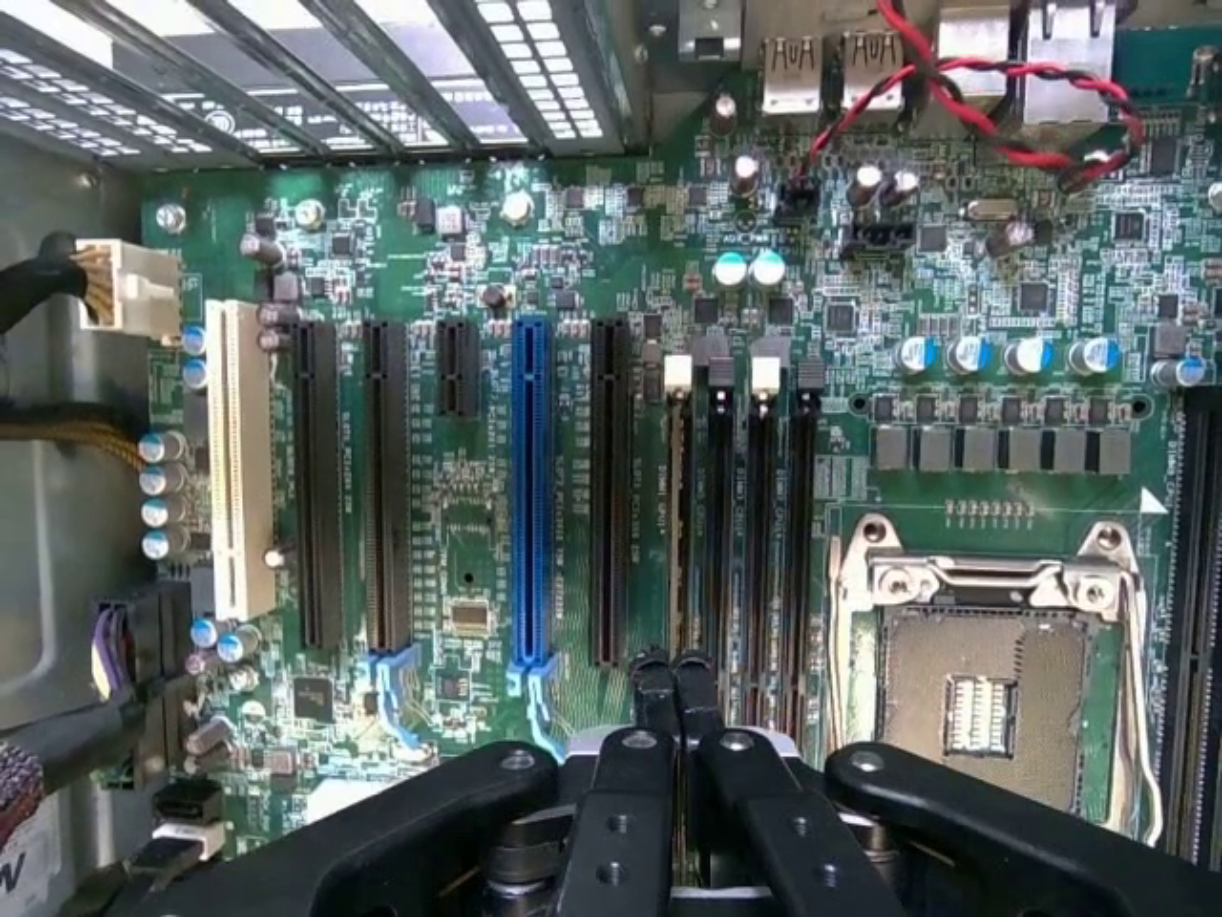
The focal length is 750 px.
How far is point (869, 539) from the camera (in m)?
0.192
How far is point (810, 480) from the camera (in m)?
0.190
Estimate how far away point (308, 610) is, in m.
0.204
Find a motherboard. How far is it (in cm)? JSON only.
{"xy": [510, 425], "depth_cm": 20.3}
